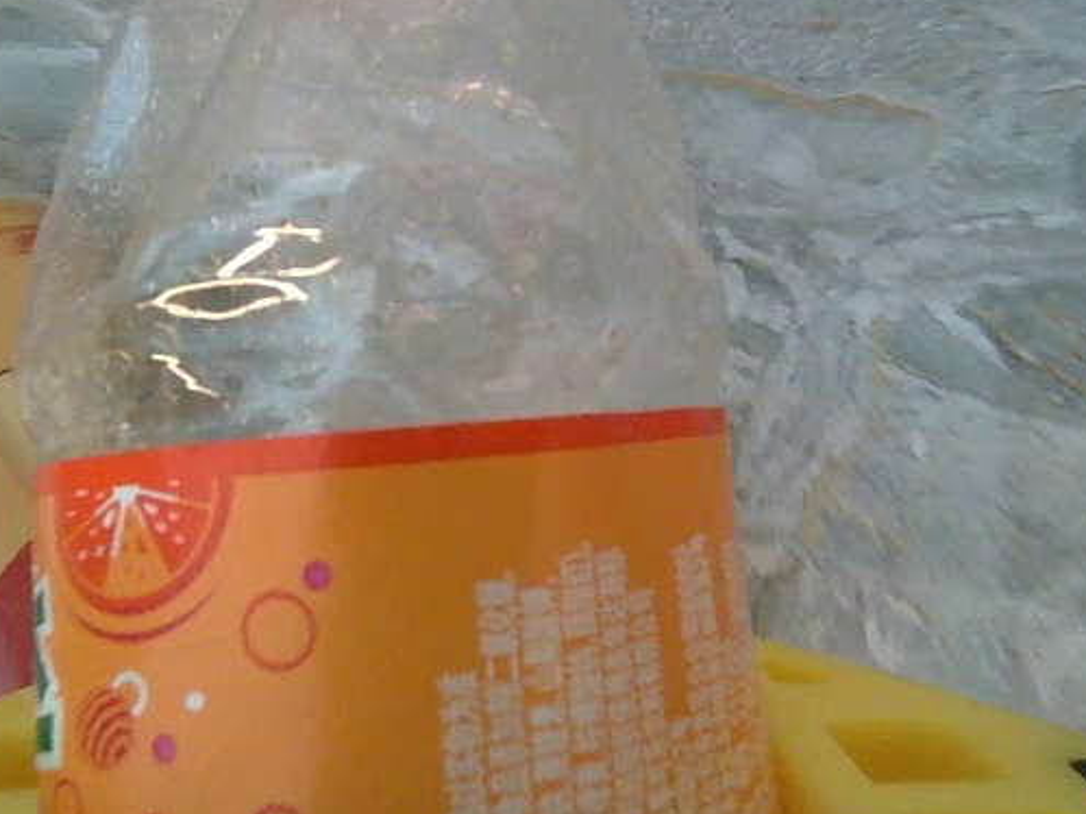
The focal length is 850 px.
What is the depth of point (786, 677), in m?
0.078
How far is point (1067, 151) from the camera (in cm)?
15.5
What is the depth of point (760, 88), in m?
0.168
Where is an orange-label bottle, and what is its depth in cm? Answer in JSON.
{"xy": [451, 647], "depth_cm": 4.9}
